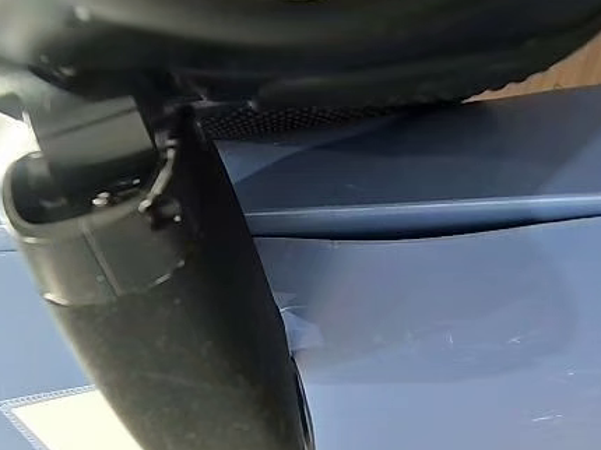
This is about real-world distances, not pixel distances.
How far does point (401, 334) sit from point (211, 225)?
7.2cm

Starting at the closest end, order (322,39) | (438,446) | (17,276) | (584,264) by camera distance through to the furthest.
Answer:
(322,39) < (17,276) < (584,264) < (438,446)

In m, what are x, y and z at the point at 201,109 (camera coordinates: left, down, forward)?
(0.015, -0.017, 0.064)

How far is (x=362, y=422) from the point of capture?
0.142m

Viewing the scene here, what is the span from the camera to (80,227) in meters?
0.052

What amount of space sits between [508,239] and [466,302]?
21 mm

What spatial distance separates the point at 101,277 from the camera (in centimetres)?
5.6

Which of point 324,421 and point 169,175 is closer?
point 169,175

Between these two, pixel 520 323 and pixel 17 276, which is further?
pixel 520 323

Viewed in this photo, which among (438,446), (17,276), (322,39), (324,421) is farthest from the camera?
(438,446)

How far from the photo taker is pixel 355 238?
0.303ft

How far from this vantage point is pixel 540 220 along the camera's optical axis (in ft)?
0.317

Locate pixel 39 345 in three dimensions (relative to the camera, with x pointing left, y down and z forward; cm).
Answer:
(6.6, 3.0, 10.1)

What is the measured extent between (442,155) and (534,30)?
0.046 metres

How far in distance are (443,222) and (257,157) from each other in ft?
0.142

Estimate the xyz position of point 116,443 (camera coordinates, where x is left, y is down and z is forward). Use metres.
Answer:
(0.062, 0.074, 0.135)

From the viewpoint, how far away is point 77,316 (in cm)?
5.8

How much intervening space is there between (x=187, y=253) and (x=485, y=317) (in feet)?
0.295

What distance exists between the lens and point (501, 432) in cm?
16.6

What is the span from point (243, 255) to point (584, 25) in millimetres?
58

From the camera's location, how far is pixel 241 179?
9.1 centimetres

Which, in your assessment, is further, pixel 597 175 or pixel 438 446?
pixel 438 446

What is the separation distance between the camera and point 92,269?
0.055m
